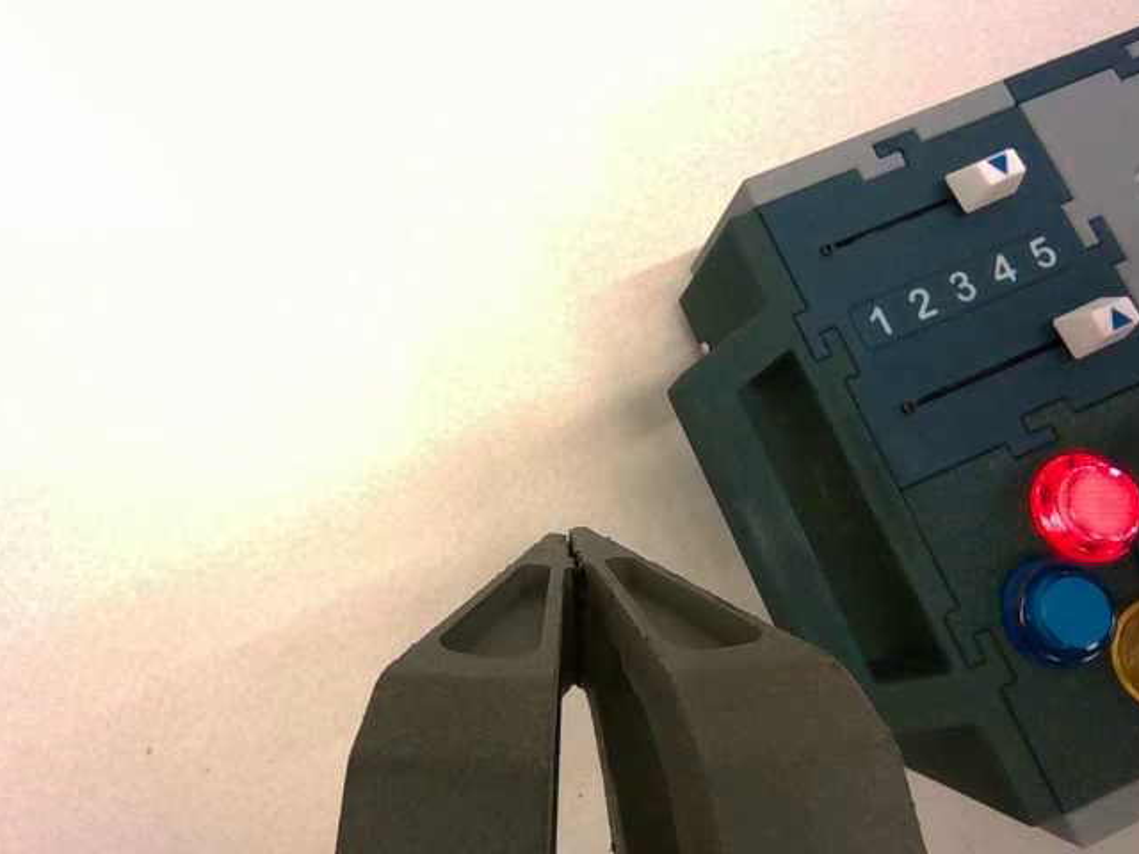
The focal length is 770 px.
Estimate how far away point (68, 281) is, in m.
0.328
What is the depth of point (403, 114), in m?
0.345
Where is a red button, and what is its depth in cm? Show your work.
Position in the image: (1084, 506)
Edge pixels: (1055, 554), (1114, 463)
Size in pixels = sqrt((1114 - 1055)^2 + (554 - 463)^2) = 108 px
True size: about 3.2 cm
Depth = focal length * true size / size in pixels = 770 * 3.2 / 108 = 22.8 cm
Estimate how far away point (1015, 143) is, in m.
0.253
